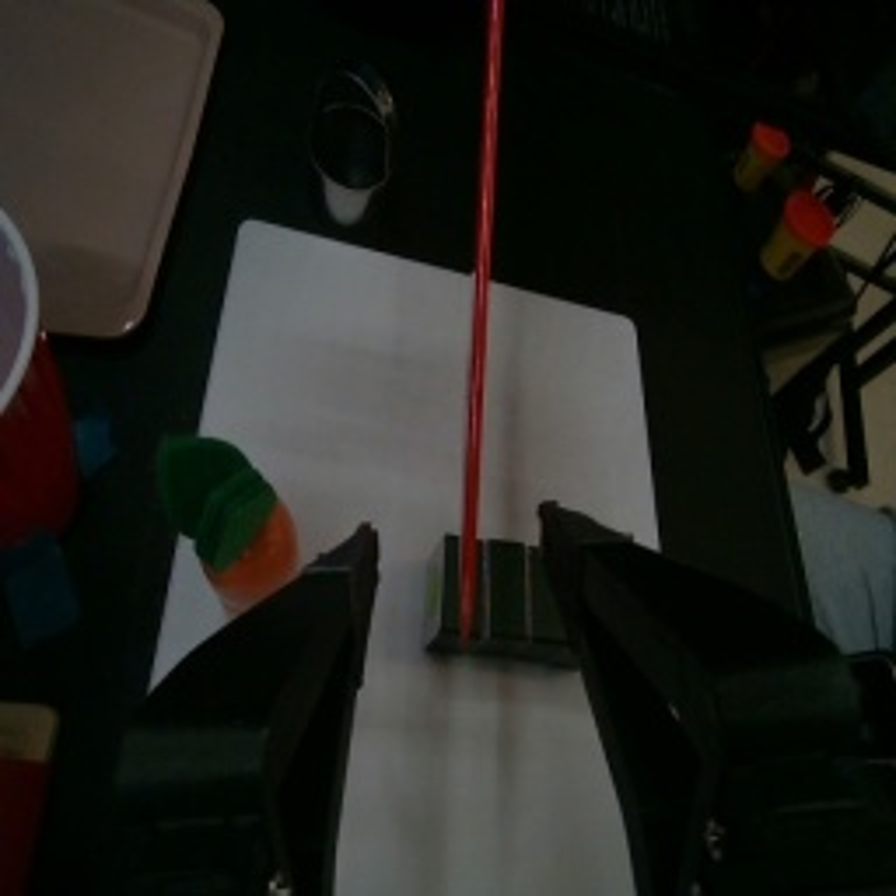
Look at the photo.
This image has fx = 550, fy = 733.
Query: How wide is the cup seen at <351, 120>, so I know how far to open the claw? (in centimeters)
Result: Measured across, the cup seen at <351, 120> comes to 5.2 centimeters.
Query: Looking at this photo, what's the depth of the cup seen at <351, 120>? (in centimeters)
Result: The cup seen at <351, 120> has a depth from the camera of 35.0 centimeters.
